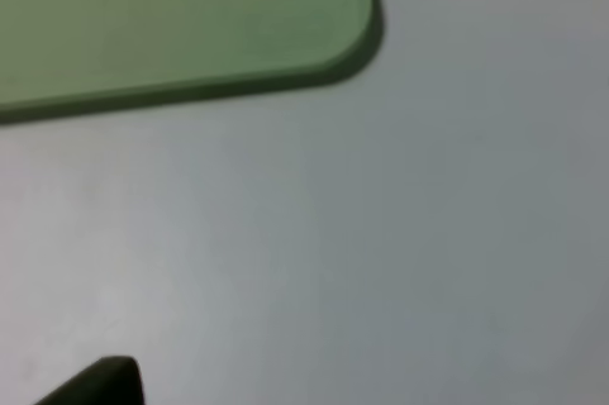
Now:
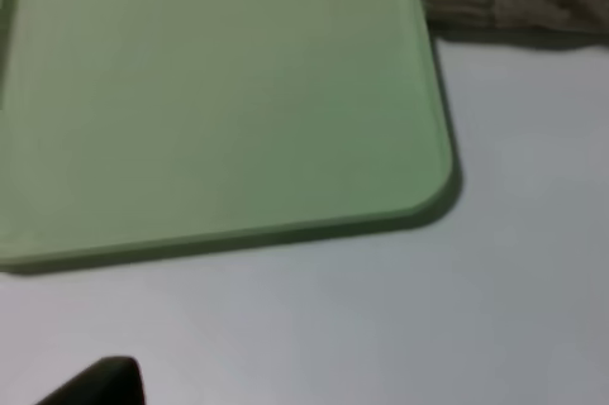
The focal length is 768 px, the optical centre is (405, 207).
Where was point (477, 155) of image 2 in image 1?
out of view
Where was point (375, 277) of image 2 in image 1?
[286, 141]
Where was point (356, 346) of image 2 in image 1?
[266, 219]
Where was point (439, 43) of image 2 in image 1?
out of view
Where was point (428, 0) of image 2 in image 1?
out of view
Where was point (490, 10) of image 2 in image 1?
out of view
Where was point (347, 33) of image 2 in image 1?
out of view
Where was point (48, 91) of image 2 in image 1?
out of view
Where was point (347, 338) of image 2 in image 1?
[256, 210]
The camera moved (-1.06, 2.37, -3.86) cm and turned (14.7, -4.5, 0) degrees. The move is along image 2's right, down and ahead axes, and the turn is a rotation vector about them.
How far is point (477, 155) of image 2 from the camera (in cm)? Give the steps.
Match in image 1: out of view, so can't triangulate
Depth by eye ≈ 41.3 cm
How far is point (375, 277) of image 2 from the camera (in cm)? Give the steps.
Match in image 1: (286, 141)
Lens distortion: small
With the camera's turn undone = (286, 141) rotated by (-14.7, 4.5, 0) degrees = (347, 339)
Parallax in y = 339 − 277 = 62 px
Pixels from centre = 339 − 207 = 132 px
Depth = (focal length × move down − pixels from centre × move ahead) ÷ parallax = (768 × 2.37 − 132 × (-3.86)) ÷ 62 = (1820.16 − (-509.52)) ÷ 62 = 2329.68 ÷ 62 = 37.6 cm
